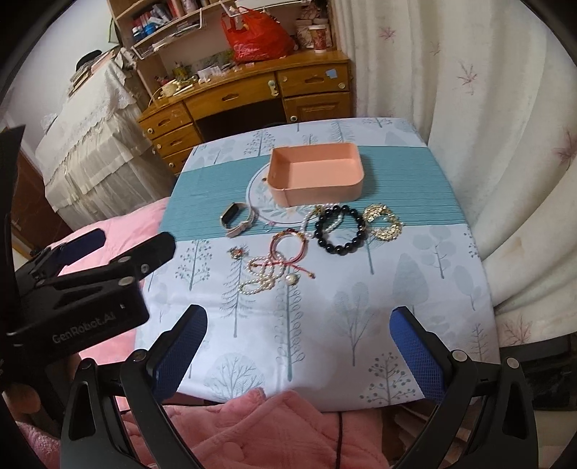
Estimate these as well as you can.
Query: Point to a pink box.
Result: <317, 171>
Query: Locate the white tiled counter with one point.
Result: I don't see any white tiled counter in this image.
